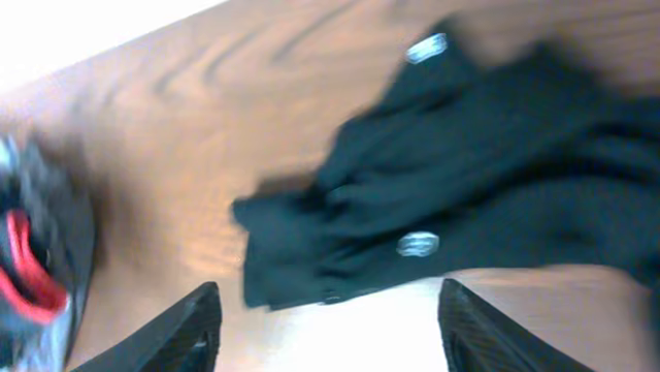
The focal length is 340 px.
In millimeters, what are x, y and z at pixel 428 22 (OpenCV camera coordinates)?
(95, -152, 312)

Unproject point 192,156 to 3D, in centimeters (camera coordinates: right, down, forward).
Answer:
(-17.1, -3.5, 42.3)

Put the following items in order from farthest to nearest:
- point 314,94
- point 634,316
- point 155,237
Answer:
1. point 155,237
2. point 314,94
3. point 634,316

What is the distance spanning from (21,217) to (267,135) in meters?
0.33

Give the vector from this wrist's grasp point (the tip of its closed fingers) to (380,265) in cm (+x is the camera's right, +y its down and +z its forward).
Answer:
(4.4, 3.2, 18.3)

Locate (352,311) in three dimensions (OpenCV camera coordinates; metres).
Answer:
(0.024, 0.122, 0.322)

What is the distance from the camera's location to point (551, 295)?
25.7 cm

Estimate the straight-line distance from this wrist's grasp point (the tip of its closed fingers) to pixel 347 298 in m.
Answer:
0.22

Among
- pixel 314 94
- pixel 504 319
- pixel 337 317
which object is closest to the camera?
pixel 504 319

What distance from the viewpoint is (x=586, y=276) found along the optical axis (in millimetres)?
249

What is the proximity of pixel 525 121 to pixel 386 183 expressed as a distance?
121mm

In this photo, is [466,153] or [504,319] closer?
[504,319]

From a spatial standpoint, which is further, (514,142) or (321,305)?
(321,305)

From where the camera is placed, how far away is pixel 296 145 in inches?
14.22

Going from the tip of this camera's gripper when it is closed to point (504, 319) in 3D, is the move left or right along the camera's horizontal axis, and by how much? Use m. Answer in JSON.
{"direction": "right", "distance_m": 0.037}

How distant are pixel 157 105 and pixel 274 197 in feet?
0.81

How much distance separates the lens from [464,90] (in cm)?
29.1

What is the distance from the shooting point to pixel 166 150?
444 millimetres

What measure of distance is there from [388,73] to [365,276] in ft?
0.63

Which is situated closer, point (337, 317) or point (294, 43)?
point (337, 317)

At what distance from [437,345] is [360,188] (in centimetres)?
15.1

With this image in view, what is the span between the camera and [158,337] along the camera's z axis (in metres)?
0.06

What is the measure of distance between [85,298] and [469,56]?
58.6cm

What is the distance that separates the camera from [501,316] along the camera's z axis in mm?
71

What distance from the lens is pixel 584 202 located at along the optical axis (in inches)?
9.52

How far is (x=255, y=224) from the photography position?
340mm

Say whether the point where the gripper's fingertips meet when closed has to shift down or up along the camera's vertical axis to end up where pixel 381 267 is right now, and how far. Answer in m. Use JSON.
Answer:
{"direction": "down", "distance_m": 0.033}
